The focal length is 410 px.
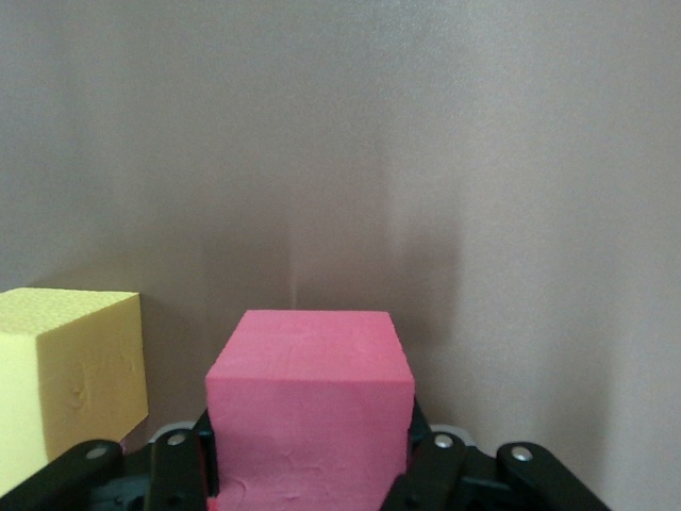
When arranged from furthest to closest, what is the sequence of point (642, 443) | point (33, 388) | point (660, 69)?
point (642, 443) > point (660, 69) > point (33, 388)

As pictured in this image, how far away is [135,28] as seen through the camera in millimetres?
171

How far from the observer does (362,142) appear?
17.1 cm

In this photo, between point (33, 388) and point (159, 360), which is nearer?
point (33, 388)

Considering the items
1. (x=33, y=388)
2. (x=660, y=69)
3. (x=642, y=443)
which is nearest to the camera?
(x=33, y=388)

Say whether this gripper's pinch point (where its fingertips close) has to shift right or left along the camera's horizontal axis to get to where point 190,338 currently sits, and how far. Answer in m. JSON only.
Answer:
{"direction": "left", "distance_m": 0.061}

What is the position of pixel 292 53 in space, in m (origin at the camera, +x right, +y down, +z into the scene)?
(-0.021, -0.084, 0.167)

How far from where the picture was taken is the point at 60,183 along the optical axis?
0.18 m

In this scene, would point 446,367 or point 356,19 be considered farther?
point 446,367

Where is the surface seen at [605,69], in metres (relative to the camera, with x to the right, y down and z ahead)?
(0.102, -0.074, 0.159)

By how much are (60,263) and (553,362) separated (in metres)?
0.23

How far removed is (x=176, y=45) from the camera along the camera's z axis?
0.559 feet

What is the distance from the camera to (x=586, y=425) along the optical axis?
0.18 m

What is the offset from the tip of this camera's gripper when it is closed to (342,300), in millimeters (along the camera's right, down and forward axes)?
(10, -44, 18)

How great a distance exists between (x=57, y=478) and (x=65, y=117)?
15.1 cm

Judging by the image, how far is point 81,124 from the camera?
0.589 feet

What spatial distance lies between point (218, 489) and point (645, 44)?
21.7 centimetres

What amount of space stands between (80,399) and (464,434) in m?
0.15

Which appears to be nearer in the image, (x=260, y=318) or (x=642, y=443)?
(x=260, y=318)

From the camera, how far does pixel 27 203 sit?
188mm

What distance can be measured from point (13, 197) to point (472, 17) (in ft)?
0.70

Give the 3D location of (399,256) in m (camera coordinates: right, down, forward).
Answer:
(0.024, -0.002, 0.177)

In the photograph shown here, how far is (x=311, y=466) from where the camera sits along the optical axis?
4.87 inches

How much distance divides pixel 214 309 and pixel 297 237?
0.168ft

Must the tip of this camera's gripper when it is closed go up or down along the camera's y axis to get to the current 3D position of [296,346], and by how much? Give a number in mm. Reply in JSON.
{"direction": "up", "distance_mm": 34}

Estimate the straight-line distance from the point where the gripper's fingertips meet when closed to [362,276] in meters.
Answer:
0.06

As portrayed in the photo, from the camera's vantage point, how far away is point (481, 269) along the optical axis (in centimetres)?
17.5
